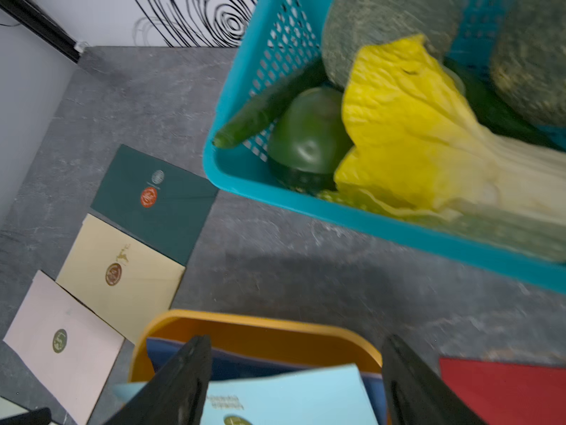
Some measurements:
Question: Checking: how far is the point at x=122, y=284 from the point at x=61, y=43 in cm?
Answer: 53.9

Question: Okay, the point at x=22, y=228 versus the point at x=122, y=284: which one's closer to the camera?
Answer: point at x=122, y=284

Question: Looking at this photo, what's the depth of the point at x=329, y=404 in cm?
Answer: 16.2

